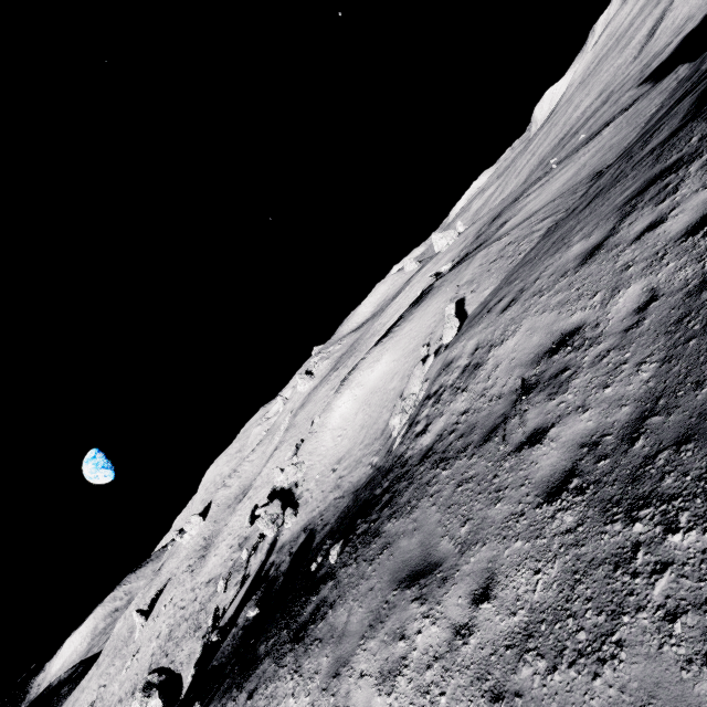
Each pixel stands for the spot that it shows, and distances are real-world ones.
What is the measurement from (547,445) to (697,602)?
240cm

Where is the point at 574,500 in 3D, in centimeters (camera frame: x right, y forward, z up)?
(214, 341, -142)

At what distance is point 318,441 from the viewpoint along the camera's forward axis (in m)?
20.7

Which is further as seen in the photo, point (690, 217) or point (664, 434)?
point (690, 217)

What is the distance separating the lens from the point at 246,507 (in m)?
41.4

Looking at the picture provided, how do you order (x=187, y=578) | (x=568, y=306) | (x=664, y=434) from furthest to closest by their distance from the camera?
(x=187, y=578) → (x=568, y=306) → (x=664, y=434)

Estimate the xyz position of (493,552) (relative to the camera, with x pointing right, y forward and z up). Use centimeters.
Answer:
(152, 386, -218)

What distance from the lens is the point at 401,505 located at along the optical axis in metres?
6.89

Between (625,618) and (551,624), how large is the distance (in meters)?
0.67

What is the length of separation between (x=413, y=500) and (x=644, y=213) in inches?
258

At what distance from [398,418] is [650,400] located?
8.77m

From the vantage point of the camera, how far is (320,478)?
704 inches

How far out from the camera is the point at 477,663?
3.16 metres

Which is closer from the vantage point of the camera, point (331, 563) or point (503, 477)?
point (503, 477)

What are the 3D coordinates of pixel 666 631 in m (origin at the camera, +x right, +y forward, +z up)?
(1.82, 2.05, -1.61)

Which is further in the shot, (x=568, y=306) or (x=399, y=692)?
(x=568, y=306)

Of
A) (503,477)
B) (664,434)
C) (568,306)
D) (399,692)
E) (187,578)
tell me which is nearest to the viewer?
(664,434)

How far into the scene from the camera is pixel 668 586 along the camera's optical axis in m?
2.19

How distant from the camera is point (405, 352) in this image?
641 inches

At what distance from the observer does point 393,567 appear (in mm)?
5441

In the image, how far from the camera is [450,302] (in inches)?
591

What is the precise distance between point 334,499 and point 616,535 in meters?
12.7

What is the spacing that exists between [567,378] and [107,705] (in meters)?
60.8
